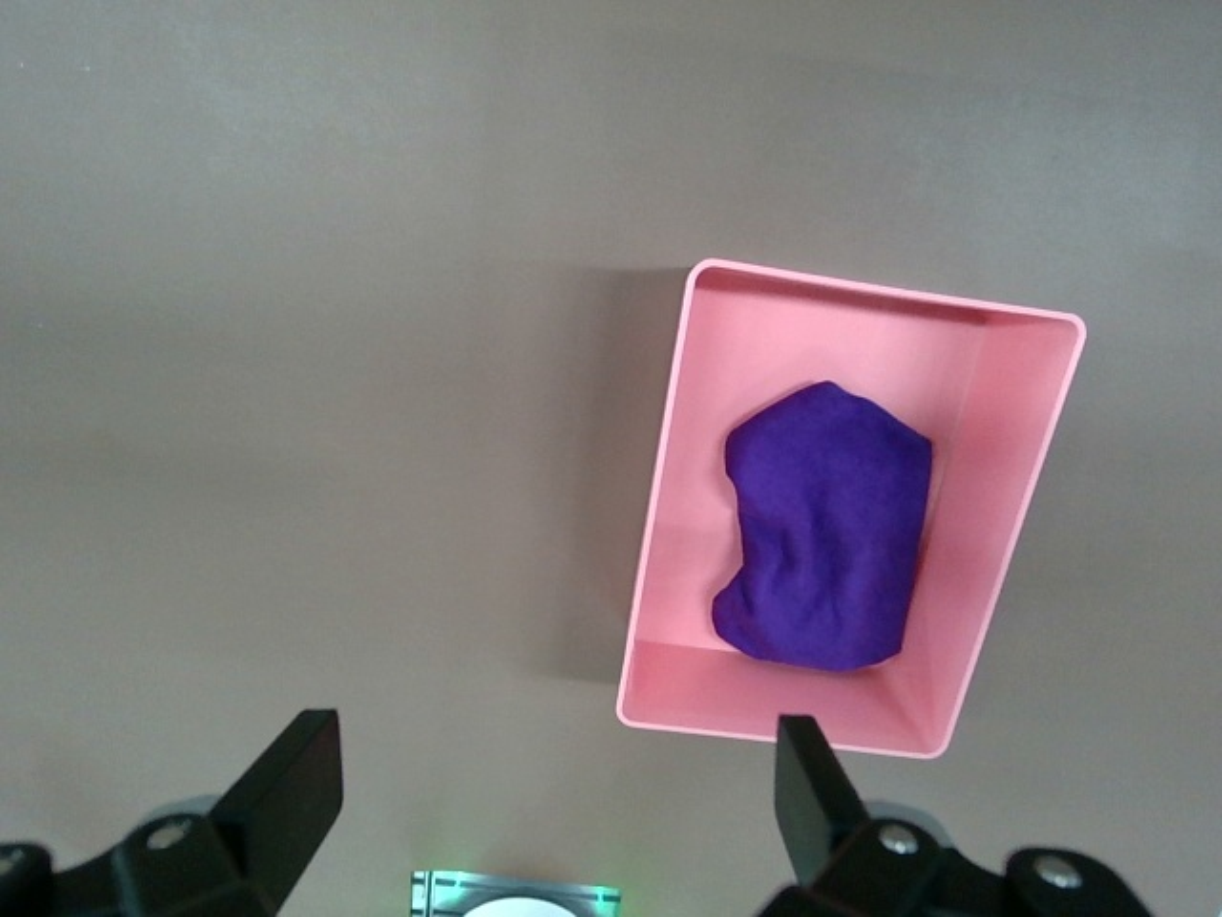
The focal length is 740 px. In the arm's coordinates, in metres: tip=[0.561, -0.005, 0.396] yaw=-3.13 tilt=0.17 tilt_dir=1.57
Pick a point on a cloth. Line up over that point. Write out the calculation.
Cloth: at (825, 526)
Going straight down, the gripper lands at: (597, 391)
Offset right in the picture ≈ 0.173 m
Offset up in the picture ≈ -0.101 m
Picture right, in the arm's axes = (cos(yaw), sin(yaw)) = (cos(-3.13), sin(-3.13)) = (-1.000, -0.012)
Picture up, in the arm's axes = (-sin(yaw), cos(yaw)) = (0.012, -1.000)
Move = offset right * picture right + offset up * picture up = 0.173 * (-1.000, -0.012) + (-0.101) * (0.012, -1.000) = (-0.174, 0.099) m
Goal = tip + move = (0.561, -0.005) + (-0.174, 0.099) = (0.387, 0.094) m
Length of the move = sqrt((-0.174)^2 + 0.099^2) = 0.200 m
Lined up already (within 0.02 m)? 0.200 >= 0.02, so no
